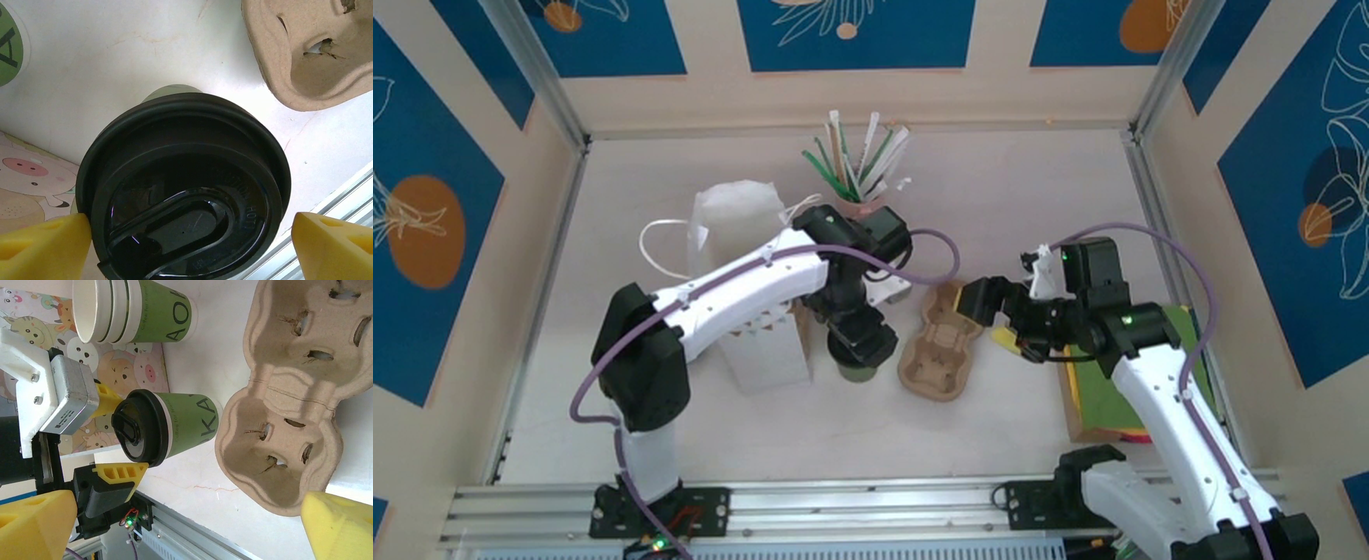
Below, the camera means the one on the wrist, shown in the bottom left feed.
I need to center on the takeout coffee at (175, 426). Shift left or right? Left.
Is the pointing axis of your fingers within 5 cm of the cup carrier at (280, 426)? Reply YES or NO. NO.
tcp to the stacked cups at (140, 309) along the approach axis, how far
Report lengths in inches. 8 in.
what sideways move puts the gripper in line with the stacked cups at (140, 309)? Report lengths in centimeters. Left 5 cm.
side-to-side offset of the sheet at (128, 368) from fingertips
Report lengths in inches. Left 3 in.
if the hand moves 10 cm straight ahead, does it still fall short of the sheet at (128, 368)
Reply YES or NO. YES.
